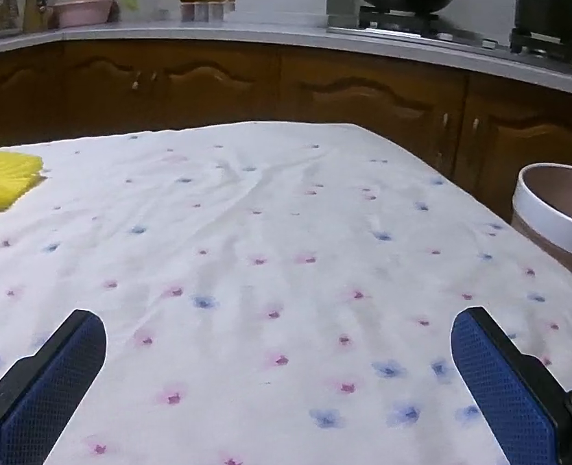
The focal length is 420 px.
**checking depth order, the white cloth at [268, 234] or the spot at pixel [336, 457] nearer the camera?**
It's the spot at pixel [336, 457].

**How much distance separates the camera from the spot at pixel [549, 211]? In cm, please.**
Depth: 35.0 centimetres.

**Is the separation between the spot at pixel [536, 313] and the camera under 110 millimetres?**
No.

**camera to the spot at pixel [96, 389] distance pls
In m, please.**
That's 0.193 metres.

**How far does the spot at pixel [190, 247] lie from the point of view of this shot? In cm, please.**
That's 31.8 centimetres.

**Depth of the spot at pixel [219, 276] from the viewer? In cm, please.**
I'd say 29.0 centimetres.

